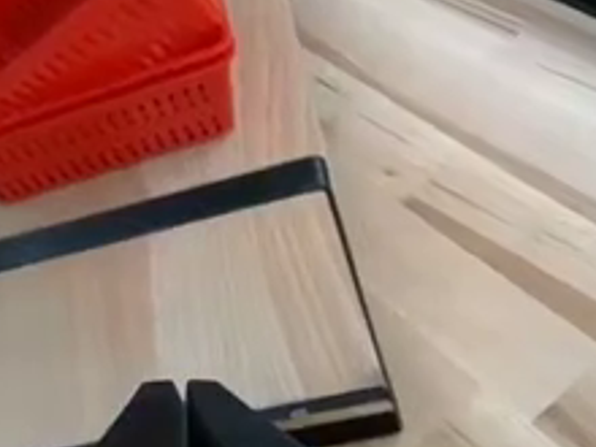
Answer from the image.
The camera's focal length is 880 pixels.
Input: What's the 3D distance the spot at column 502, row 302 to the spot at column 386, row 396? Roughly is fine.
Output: 8 cm.
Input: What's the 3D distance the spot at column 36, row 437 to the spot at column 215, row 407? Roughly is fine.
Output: 29 cm.
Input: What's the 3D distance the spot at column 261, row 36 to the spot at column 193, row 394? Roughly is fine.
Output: 38 cm.
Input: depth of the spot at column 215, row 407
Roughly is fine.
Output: 10 cm.
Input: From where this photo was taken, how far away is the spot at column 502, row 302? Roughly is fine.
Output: 40 cm.
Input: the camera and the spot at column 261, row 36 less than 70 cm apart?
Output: Yes.
